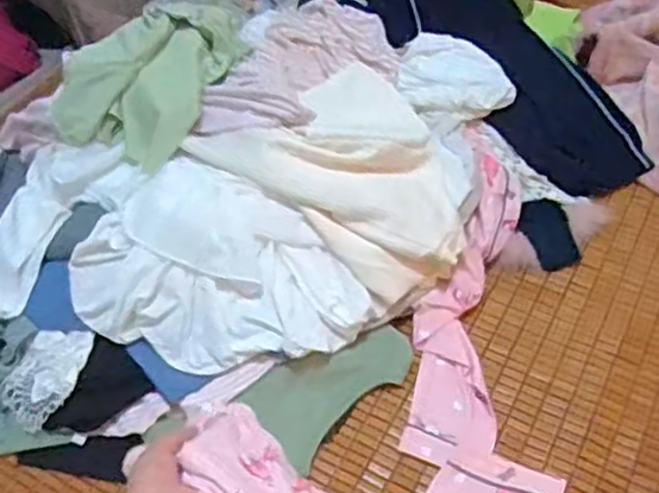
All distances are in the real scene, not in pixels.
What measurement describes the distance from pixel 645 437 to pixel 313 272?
0.482 metres

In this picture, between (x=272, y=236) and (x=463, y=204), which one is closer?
(x=272, y=236)

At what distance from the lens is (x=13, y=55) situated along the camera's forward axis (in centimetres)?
241.3

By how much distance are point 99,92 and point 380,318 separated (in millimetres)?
540

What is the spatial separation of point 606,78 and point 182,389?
97.2 centimetres

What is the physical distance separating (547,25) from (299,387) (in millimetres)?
958

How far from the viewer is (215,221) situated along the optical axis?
40.55 inches

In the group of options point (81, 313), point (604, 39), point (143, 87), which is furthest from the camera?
point (604, 39)

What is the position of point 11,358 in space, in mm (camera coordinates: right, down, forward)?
(-435, 153, 1040)

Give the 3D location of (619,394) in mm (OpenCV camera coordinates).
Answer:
(388, 199, 1012)

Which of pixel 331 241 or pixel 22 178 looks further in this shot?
pixel 22 178

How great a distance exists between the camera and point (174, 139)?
1.122 metres

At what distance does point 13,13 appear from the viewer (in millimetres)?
2326

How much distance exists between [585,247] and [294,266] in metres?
0.473

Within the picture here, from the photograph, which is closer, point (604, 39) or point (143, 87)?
point (143, 87)

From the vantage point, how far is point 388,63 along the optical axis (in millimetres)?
1248

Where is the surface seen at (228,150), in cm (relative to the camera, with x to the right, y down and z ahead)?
(-14.4, -13.9, 109.2)

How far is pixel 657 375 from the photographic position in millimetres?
1029

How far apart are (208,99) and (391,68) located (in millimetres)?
306

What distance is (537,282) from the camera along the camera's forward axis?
45.18 inches

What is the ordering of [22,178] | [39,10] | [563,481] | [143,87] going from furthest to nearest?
[39,10]
[22,178]
[143,87]
[563,481]

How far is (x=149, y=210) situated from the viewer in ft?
3.529

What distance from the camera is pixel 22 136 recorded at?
4.314 ft
